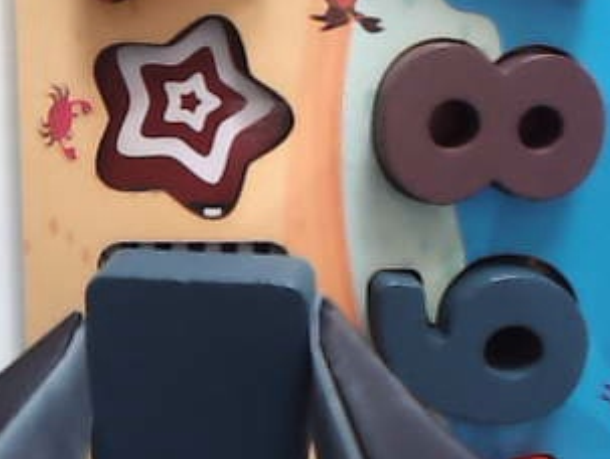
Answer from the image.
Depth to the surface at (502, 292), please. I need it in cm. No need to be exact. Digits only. 16
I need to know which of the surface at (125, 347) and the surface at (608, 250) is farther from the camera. surface at (608, 250)
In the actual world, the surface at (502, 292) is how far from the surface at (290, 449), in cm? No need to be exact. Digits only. 6
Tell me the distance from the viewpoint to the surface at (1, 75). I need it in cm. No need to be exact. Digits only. 15
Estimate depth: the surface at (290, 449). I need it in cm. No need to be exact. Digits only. 12
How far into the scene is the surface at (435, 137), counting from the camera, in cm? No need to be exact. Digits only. 16
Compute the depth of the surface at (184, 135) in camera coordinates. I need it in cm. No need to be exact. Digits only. 16
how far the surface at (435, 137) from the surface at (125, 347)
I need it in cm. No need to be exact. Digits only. 7
